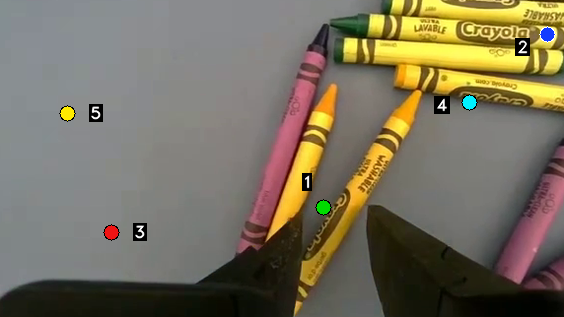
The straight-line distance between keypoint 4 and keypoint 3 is 14.0 cm.
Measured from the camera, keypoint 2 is 10.6 cm away.
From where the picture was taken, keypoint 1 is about 11.4 cm away.
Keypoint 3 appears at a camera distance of 12.0 cm.
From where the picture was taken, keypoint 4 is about 11.3 cm away.
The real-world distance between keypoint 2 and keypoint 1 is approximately 9.9 cm.
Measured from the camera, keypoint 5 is 12.7 cm away.
